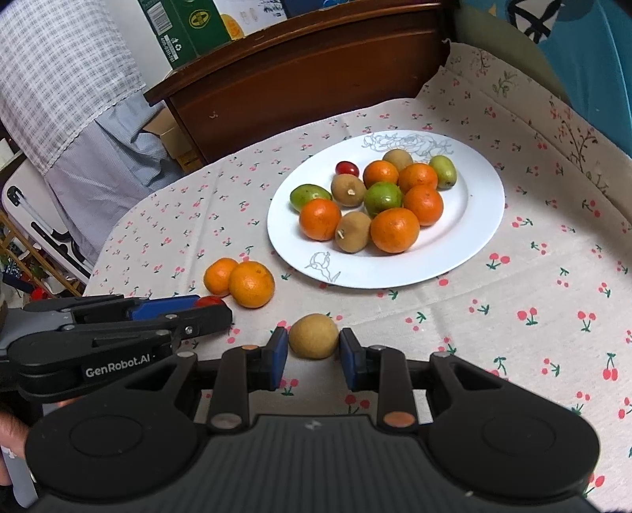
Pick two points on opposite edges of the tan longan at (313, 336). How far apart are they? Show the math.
True size ≈ 2.4 cm
Opposite edges: (313, 313), (313, 360)
Size in pixels = 360 − 313 = 47 px
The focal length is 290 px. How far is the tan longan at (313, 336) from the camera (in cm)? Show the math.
Distance = focal length × true size ÷ size in pixels = 290 × 2.4 ÷ 47 = 14.8 cm
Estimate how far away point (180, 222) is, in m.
0.348
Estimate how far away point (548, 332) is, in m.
0.126
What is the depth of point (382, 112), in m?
0.354
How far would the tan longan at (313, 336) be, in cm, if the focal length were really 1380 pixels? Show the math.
Distance = focal length × true size ÷ size in pixels = 1380 × 2.4 ÷ 47 = 70.5 cm
